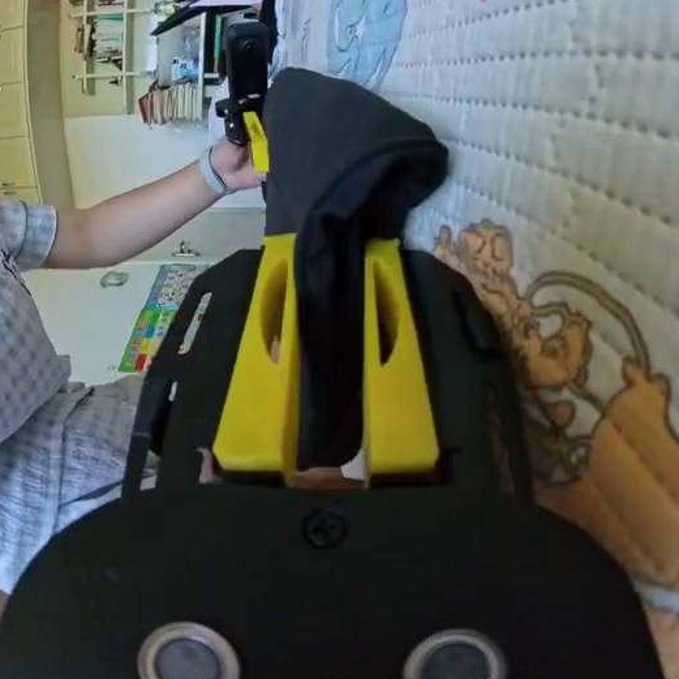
[request] Compare the surface at (392,7) with the surface at (106,93): which one is closer to the camera?
[reply] the surface at (392,7)
[request] What's the distance from my viewpoint to the surface at (7,181)?
[reply] 1.86m
[request] So how far away from us is the surface at (89,144) in this picture?
[reply] 2.19m
[request] Where along the depth axis is the surface at (618,433), counting from the camera?
[reply] 0.05m
